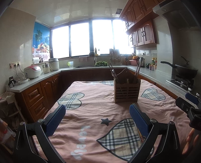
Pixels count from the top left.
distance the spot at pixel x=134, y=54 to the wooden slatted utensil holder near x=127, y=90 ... 80.0 inches
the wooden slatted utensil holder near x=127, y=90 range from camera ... 16.0 inches
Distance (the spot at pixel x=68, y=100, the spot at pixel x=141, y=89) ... 21.7 inches
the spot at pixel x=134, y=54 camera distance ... 80.3 inches
